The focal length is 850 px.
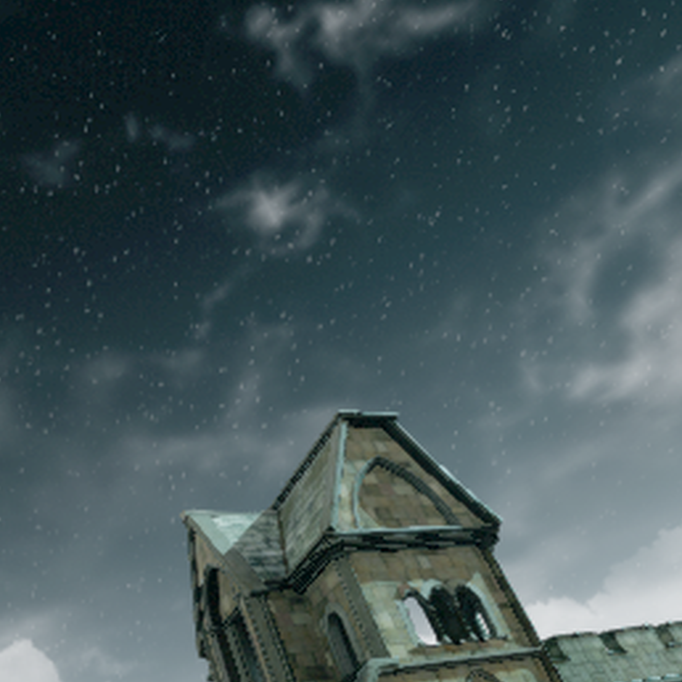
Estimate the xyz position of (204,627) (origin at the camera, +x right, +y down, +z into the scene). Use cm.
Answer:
(-470, 989, 2765)

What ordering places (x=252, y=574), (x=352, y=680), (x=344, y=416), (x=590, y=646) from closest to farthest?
(x=352, y=680), (x=252, y=574), (x=344, y=416), (x=590, y=646)

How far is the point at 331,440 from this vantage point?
28583 millimetres

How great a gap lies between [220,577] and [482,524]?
8.72 m

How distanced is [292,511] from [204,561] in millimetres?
3611

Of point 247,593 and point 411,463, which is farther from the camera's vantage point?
point 411,463

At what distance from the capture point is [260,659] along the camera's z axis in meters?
24.6

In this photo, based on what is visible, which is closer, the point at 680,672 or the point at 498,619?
the point at 498,619

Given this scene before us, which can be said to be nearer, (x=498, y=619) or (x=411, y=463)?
(x=498, y=619)

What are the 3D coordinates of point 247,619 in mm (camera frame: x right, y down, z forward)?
(-2977, 8744, 25397)

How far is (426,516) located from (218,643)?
315 inches

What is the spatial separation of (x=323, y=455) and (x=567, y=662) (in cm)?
1071

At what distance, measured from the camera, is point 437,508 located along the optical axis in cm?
2848

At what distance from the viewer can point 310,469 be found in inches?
1171

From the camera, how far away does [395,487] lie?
28467 millimetres

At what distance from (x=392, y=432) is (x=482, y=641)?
24.7 feet

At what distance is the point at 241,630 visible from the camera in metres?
27.2

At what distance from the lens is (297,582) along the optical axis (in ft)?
85.8

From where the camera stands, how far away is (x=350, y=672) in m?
24.3

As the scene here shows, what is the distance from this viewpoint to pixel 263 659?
2449cm

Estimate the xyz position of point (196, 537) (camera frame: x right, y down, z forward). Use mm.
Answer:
(-5105, 6962, 28544)

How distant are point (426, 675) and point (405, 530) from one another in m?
4.62

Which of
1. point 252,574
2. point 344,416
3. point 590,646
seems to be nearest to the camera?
point 252,574
